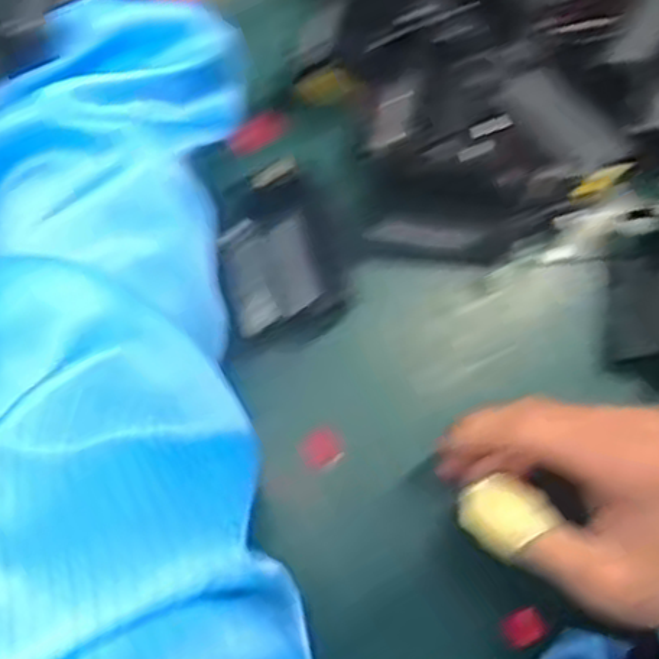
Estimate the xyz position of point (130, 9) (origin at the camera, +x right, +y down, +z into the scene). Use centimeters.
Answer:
(-7.1, -11.3, 35.0)

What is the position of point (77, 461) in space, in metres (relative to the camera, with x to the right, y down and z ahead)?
(-0.076, 0.040, 0.295)

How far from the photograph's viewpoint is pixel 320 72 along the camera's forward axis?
1.609ft

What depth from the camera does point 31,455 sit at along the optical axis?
0.930 ft

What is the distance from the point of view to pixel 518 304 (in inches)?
19.40

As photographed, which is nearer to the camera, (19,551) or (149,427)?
(19,551)

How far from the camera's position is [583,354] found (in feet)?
1.612

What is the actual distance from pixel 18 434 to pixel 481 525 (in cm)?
20.9

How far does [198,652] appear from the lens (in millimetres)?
260

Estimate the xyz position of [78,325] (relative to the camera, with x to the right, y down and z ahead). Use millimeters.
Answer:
(-80, -1, 311)

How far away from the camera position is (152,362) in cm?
32.7

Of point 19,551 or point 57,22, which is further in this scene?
point 57,22

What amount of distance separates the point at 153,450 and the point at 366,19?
10.57 inches

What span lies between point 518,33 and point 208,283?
0.216 metres

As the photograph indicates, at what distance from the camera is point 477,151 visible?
1.554 ft

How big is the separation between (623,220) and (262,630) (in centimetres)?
29.3

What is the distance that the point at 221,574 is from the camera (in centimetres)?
27.0

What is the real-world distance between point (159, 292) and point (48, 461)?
0.249ft

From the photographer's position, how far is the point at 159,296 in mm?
336

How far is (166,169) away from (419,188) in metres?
0.159
